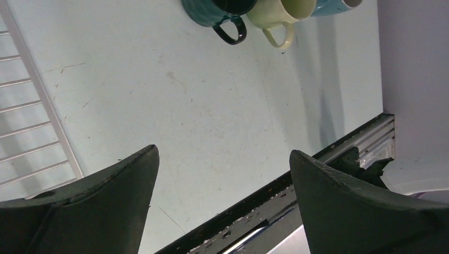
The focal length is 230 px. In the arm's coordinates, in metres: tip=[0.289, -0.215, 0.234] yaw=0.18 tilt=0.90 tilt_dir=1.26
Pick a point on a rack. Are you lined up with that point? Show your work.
Rack: at (32, 106)
Going straight down, the gripper lands at: (149, 124)
Offset right in the image ≈ -0.137 m
Offset up in the image ≈ 0.031 m
Image right, in the arm's axes = (cos(yaw), sin(yaw)) = (cos(0.18), sin(0.18)) = (0.984, 0.179)
Image up, in the arm's axes = (-sin(yaw), cos(yaw)) = (-0.179, 0.984)
Move = offset right · image right + offset up · image up = -0.137 · (0.984, 0.179) + 0.031 · (-0.179, 0.984) = (-0.140, 0.006) m
Goal = tip + move = (0.289, -0.215) + (-0.140, 0.006) = (0.149, -0.209) m
Distance to move = √((-0.140)² + 0.006²) = 0.140 m
Lined up (within 0.02 m)? 0.140 ≥ 0.02, so no
